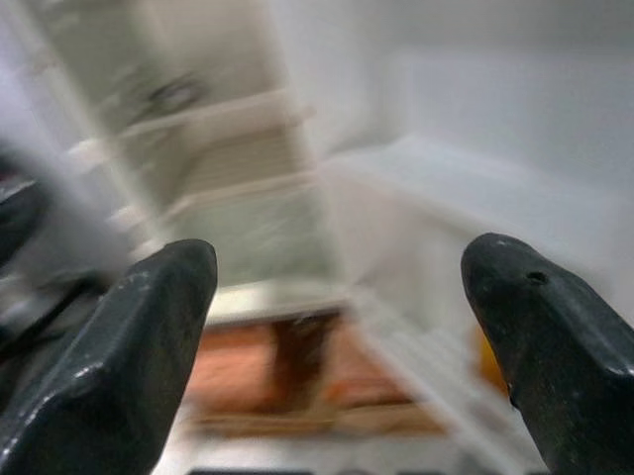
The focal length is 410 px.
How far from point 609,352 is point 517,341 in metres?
0.02

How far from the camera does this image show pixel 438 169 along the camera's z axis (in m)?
0.39

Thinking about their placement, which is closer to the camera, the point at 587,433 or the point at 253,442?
the point at 587,433

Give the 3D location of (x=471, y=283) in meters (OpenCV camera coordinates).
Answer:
(0.037, 0.012, 0.098)

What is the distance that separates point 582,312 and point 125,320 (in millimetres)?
73

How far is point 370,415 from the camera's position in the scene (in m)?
0.83

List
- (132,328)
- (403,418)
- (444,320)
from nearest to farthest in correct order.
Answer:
1. (132,328)
2. (444,320)
3. (403,418)

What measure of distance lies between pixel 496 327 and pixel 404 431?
0.87 metres

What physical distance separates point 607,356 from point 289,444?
3.068ft

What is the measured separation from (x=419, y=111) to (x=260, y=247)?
0.54 m

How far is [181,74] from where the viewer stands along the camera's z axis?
90.7cm

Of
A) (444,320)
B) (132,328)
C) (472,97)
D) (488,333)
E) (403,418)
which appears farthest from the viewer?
(403,418)

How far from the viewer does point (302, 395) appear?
95.3 cm

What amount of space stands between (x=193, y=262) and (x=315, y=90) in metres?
0.41

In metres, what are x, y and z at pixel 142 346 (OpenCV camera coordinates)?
(-0.027, 0.017, 0.062)

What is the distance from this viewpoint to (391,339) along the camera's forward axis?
0.60 metres

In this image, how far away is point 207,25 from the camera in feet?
2.82

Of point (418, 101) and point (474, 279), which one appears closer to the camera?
point (474, 279)

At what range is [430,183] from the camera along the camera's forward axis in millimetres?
381

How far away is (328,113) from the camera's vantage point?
47.7 centimetres

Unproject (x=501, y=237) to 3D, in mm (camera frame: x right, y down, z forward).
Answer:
(43, 0, 96)

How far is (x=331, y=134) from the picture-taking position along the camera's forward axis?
48.7cm

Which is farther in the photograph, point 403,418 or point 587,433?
point 403,418
